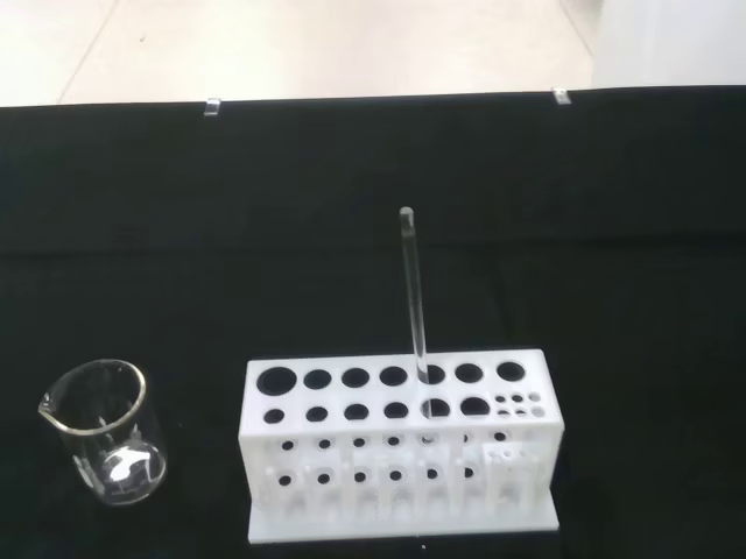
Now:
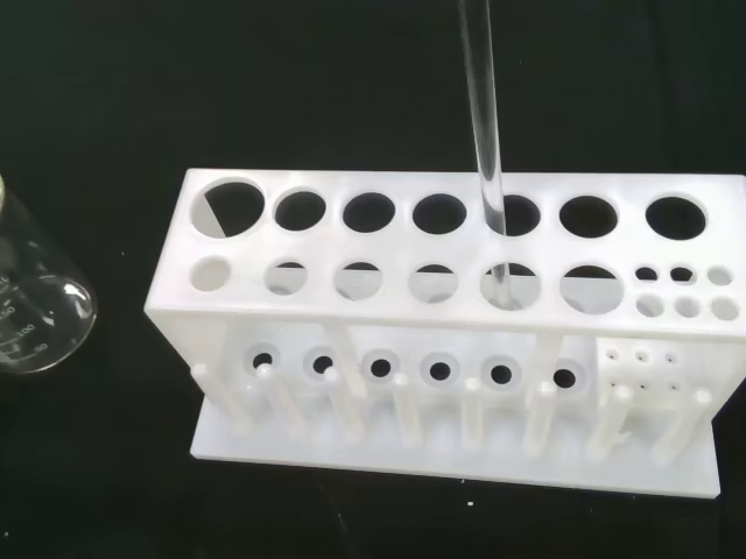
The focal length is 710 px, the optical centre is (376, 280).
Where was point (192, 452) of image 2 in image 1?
[249, 538]
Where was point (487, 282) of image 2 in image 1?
[421, 414]
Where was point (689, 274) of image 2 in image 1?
[520, 397]
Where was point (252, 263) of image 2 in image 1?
[296, 408]
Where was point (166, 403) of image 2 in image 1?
[225, 513]
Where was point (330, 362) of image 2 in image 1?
[328, 476]
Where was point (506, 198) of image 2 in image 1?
[428, 366]
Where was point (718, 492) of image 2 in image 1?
[558, 525]
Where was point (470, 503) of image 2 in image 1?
[423, 546]
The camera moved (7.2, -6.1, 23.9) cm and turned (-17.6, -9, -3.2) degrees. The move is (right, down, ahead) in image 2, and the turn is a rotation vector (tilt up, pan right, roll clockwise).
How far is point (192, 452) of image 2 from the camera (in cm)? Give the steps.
In image 1: (249, 538)
Lens distortion: small
Corrected for the turn = (249, 538) rotated by (17.6, 9, 3.2) degrees = (359, 303)
Shift in x = 359 − 192 = 167 px
Pixels from centre = 359 − 376 = -17 px
Depth = (focal length × move right − pixels from centre × move ahead) ÷ shift = (710 × 7.2 − (-17) × 23.9) ÷ 167 = (5112 − (-406.3)) ÷ 167 = 5518.3 ÷ 167 = 33.0 cm
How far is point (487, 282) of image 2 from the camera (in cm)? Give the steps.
In image 1: (421, 414)
Lens distortion: small
Corrected for the turn = (421, 414) rotated by (17.6, 9, 3.2) degrees = (533, 200)
Shift in y = 200 − 282 = -82 px
Pixels from centre = 200 − 280 = -80 px
Depth = (focal length × move down − pixels from centre × move ahead) ÷ shift = (710 × (-6.1) − (-80) × 23.9) ÷ (-82) = (-4331 − (-1912)) ÷ (-82) = -2419 ÷ (-82) = 29.5 cm
